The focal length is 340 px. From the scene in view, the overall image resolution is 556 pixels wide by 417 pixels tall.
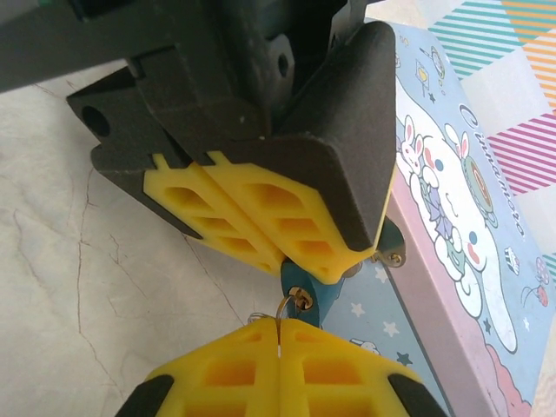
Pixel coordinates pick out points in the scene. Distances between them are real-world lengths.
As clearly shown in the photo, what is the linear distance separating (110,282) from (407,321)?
110mm

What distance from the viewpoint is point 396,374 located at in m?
0.063

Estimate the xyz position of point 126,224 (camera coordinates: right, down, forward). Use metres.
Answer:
(-0.057, 0.006, 0.131)

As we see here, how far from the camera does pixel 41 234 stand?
11.2cm

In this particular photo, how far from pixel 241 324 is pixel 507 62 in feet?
1.577

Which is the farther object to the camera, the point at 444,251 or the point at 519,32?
the point at 519,32

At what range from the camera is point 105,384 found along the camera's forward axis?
4.37 inches

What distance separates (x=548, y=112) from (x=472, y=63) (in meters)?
0.111

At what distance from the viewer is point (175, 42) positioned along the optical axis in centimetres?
3.9

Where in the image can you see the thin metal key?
(282, 307)

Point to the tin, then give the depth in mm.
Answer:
[460,226], 141 mm

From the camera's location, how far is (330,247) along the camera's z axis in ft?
0.262

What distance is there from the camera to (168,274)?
13.5 cm

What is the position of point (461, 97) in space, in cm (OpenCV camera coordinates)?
(10.8, -6.4, 19.4)

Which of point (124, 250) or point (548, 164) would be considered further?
point (548, 164)

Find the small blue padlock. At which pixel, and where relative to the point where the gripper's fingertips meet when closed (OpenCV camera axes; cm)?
(310, 294), offset (0.9, -1.0, 0.9)

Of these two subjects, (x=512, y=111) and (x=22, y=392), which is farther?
(x=512, y=111)

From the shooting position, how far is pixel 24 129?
0.389 feet

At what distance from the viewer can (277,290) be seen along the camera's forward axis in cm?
16.7

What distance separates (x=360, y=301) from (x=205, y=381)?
8.8 cm
